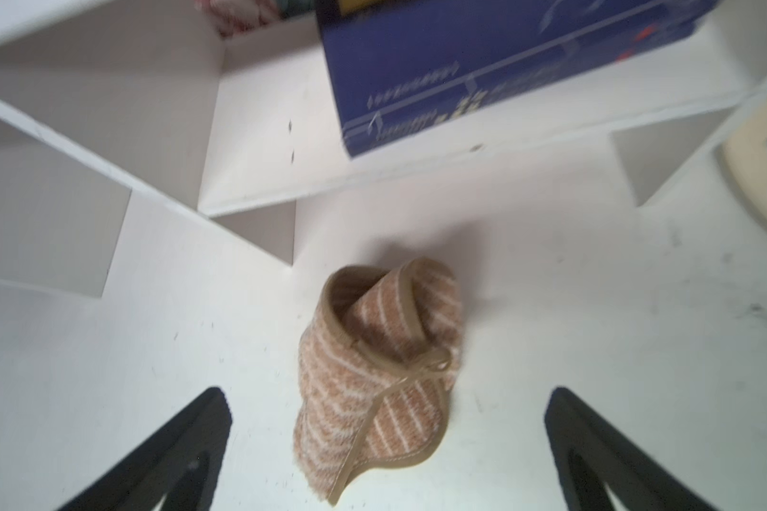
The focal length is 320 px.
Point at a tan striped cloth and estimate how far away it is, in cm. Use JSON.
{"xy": [380, 347], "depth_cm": 20.9}
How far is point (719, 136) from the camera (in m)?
0.181
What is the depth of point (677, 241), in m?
0.247
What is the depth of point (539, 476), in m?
0.215
